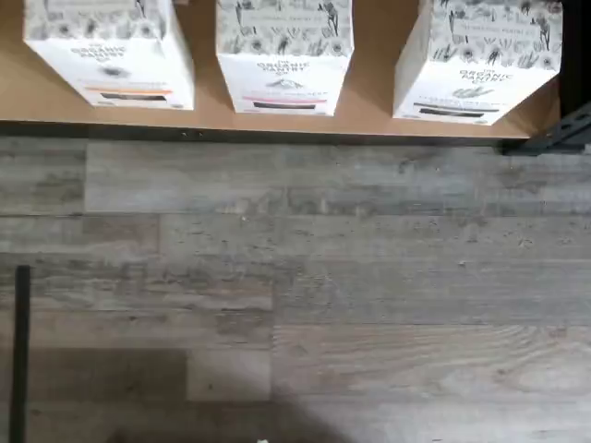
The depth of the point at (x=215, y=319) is 71.5 cm.
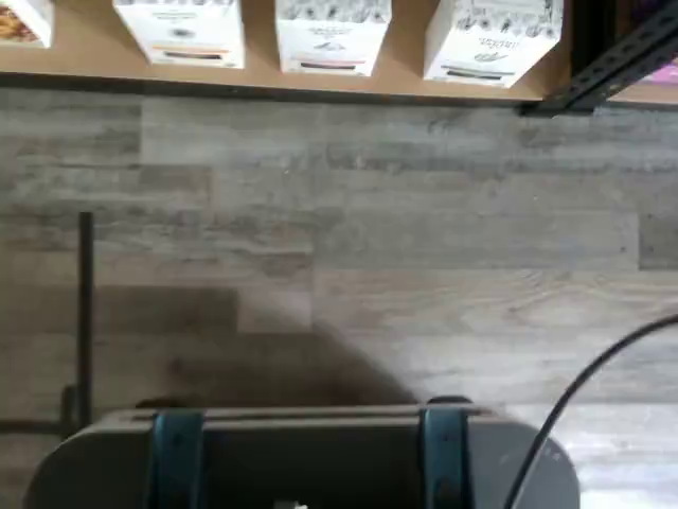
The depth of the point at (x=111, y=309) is 89.9 cm.
